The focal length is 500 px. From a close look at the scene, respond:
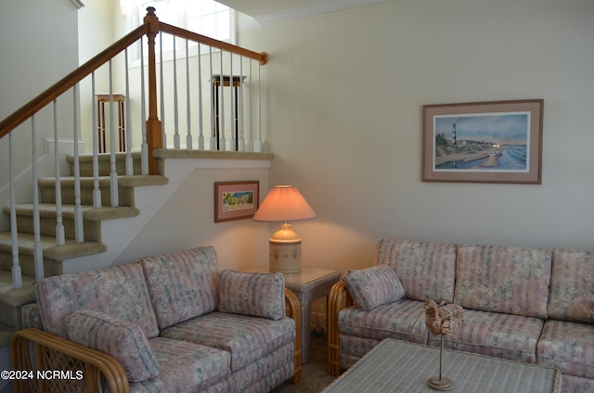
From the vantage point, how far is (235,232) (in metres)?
4.10

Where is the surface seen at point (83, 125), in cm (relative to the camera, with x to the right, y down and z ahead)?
(-222, -74, 520)

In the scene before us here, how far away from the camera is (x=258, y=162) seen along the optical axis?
4312 millimetres

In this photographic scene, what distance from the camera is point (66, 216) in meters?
3.07

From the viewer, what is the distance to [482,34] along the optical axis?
3453mm

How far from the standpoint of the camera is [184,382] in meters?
2.36

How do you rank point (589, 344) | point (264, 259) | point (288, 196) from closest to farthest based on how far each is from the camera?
point (589, 344)
point (288, 196)
point (264, 259)

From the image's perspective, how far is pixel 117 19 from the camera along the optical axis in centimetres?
554

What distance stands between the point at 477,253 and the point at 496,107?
1.01m

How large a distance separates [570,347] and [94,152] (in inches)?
114

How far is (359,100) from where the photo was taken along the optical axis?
3955 millimetres

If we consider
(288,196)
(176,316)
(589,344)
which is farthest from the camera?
(288,196)

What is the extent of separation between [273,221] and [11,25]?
2544 millimetres

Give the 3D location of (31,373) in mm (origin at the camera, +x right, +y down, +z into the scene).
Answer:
(-1347, 896, 2525)

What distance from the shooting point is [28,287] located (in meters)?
2.66

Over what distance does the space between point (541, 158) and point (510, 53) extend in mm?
745

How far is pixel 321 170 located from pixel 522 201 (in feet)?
5.14

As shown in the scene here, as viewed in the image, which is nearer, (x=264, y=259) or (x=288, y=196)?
(x=288, y=196)

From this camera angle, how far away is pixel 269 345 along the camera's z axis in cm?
293

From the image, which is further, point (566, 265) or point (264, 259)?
point (264, 259)

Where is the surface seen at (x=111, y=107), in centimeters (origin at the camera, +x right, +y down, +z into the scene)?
(-120, -57, 322)

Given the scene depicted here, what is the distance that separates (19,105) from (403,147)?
9.94ft

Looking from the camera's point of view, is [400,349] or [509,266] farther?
[509,266]
